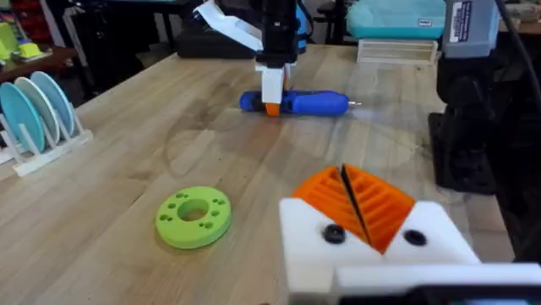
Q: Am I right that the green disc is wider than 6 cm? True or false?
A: true
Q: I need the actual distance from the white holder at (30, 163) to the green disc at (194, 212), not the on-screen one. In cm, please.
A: 29.8 cm
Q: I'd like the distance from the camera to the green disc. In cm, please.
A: 38.8 cm
